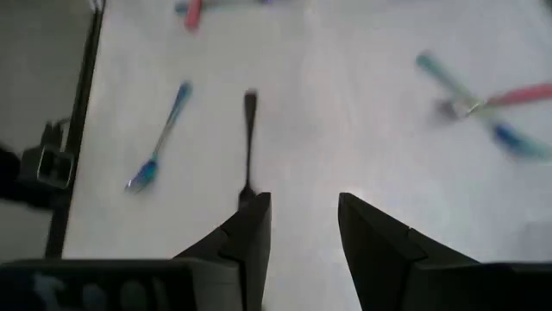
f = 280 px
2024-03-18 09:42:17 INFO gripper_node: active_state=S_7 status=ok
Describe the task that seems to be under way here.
The gripper seems to be moving over the table to pick up or sort the scattered utensils.
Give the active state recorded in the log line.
The active state recorded is S_7.
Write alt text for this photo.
A blurry view from above of a robot gripper's dark jaws over a pale surface with several slim, colourful utensils scattered on it.
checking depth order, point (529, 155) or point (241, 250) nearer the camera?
point (241, 250)
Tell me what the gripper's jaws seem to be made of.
They seem to be made of black plastic.
